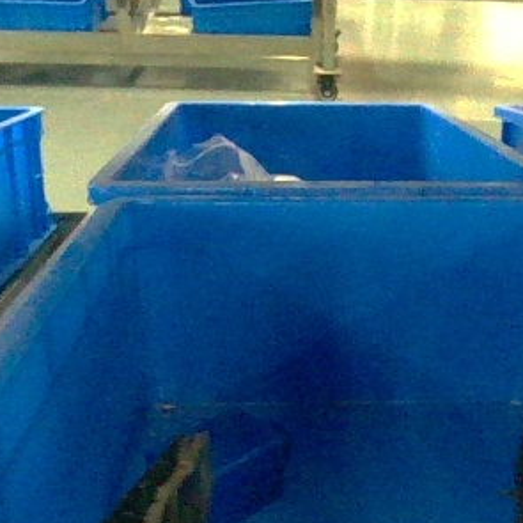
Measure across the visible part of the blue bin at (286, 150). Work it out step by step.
Actual size ≈ 34.1 cm
Edges: (118, 153), (503, 147)
Size in pixels = √((503 - 118)² + (153 - 147)²) = 385 px
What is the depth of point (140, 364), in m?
0.50
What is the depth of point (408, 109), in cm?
90.6
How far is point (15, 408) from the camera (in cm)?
26.0
